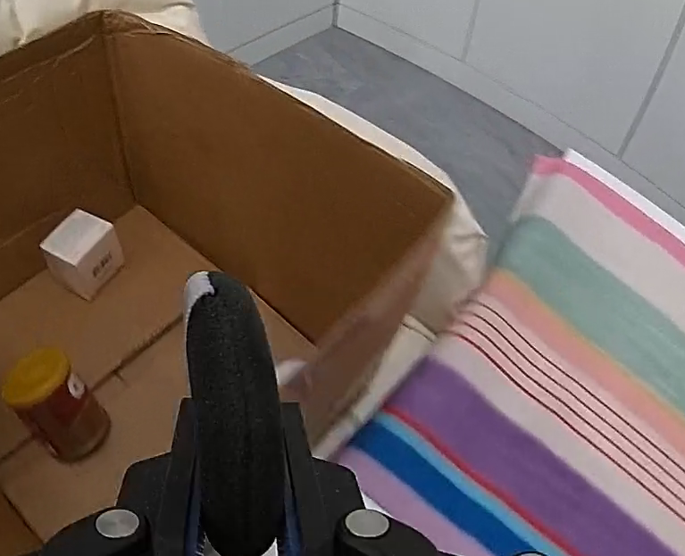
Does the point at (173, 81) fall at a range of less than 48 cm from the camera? Yes.
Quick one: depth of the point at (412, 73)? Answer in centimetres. I'd say 141.3 cm.
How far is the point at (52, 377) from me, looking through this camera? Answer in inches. Close to 12.4 in.
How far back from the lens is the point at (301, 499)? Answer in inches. Estimated at 3.2 in.
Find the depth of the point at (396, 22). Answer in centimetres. I'd say 138.0 cm.
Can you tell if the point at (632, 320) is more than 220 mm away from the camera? Yes.
